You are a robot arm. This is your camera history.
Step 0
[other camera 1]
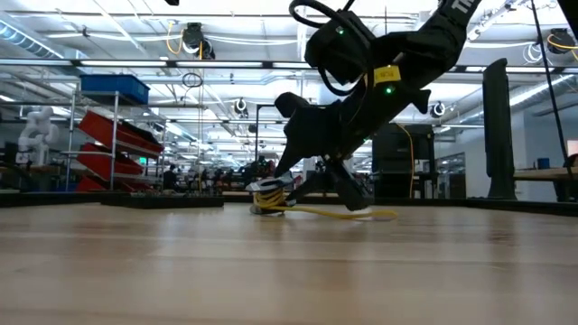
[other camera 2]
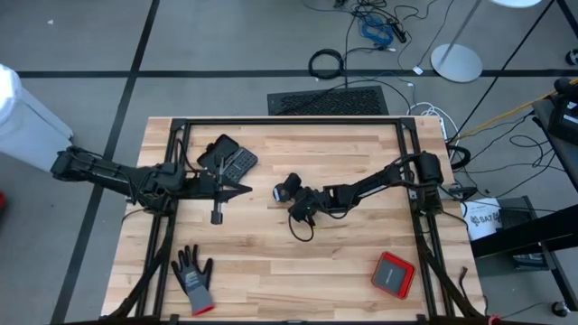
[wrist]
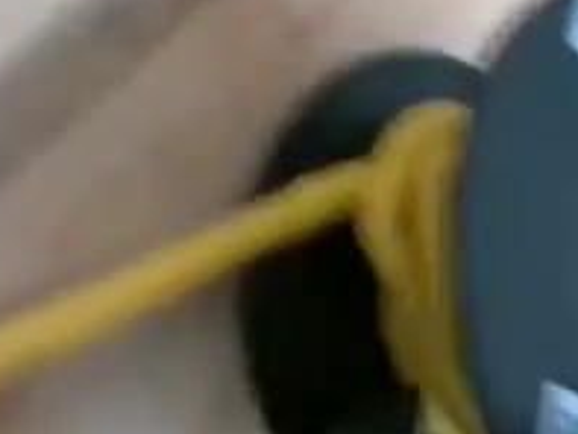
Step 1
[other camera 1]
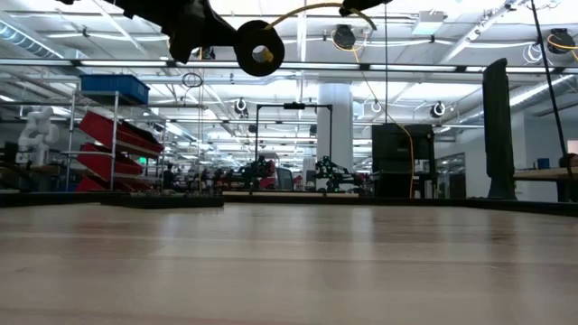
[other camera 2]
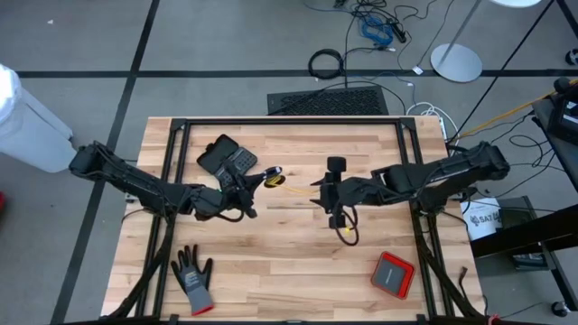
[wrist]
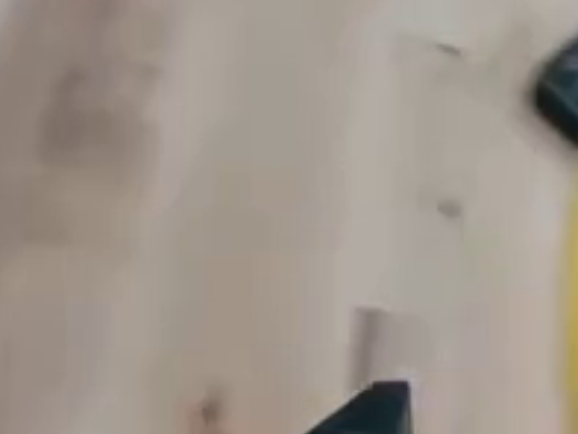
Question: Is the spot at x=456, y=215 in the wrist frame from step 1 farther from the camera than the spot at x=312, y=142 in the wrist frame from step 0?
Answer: yes

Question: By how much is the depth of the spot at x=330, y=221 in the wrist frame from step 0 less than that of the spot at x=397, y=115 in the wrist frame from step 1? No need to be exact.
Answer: 34 cm

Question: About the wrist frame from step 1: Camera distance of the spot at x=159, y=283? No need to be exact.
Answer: 38 cm

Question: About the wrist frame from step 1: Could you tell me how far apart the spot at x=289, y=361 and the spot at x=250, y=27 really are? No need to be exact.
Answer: 17 cm

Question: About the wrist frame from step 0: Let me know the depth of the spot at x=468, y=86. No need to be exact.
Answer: 13 cm

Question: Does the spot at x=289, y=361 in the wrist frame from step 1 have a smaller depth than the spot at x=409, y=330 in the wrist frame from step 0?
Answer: no

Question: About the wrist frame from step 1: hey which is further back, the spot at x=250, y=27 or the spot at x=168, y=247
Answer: the spot at x=250, y=27

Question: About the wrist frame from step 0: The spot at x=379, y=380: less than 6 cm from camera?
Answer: no

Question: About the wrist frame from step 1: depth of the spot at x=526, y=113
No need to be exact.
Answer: 47 cm

